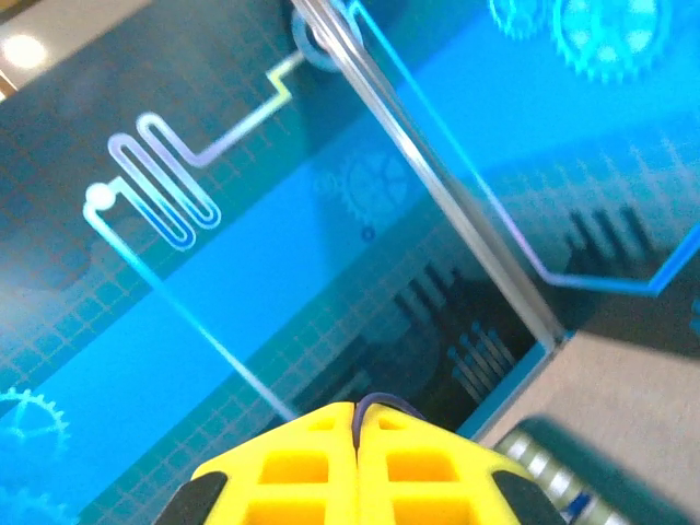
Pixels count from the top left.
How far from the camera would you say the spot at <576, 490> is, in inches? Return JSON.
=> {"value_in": 23.5}
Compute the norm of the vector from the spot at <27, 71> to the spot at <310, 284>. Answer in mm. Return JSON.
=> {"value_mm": 523}
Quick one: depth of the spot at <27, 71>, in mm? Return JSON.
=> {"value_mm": 609}
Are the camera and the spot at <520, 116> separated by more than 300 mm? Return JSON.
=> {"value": true}
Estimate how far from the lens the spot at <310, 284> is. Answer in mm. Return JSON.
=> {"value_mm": 761}
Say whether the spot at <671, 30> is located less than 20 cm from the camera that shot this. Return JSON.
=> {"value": false}
